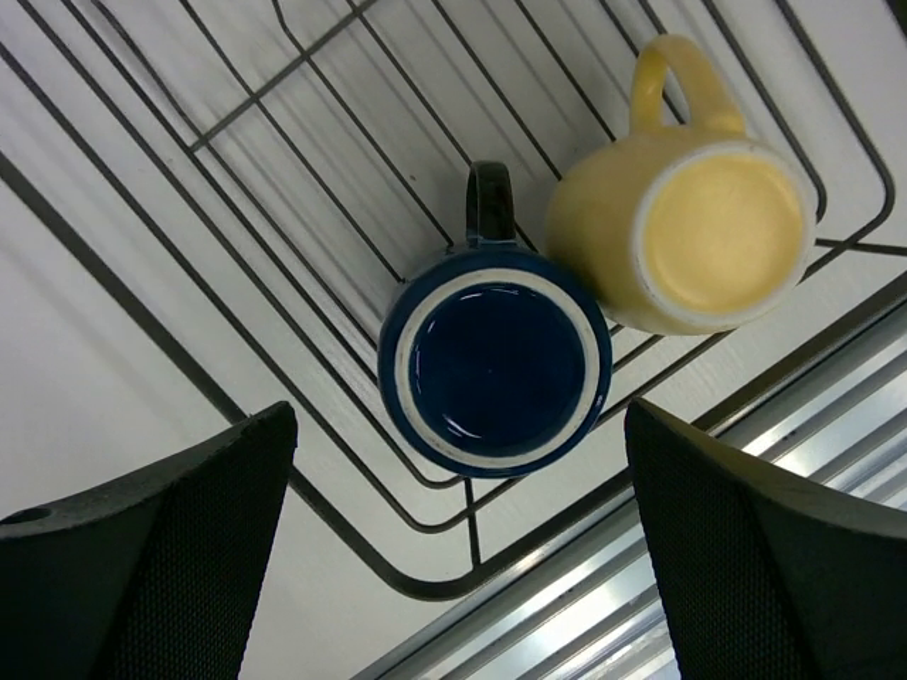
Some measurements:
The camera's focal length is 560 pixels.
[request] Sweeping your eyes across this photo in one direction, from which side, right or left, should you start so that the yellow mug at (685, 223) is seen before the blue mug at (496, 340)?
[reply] Right.
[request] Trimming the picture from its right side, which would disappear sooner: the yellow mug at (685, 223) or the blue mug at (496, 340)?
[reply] The yellow mug.
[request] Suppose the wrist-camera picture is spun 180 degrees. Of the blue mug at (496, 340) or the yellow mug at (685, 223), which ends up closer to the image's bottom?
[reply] The yellow mug.
